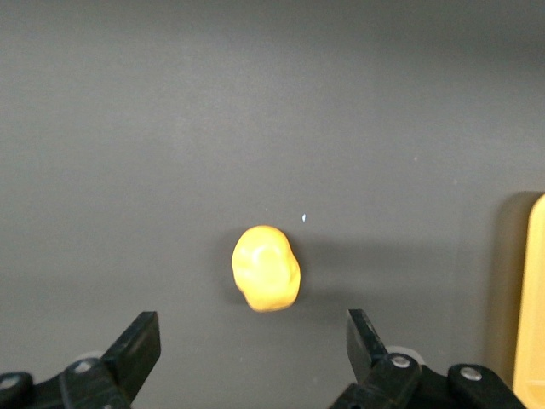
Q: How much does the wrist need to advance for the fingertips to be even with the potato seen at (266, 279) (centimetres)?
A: 16.0 centimetres.
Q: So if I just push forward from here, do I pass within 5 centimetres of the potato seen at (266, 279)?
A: Yep.
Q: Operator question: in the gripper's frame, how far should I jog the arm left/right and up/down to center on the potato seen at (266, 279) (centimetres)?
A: Right 0.1 centimetres, down 2.3 centimetres.
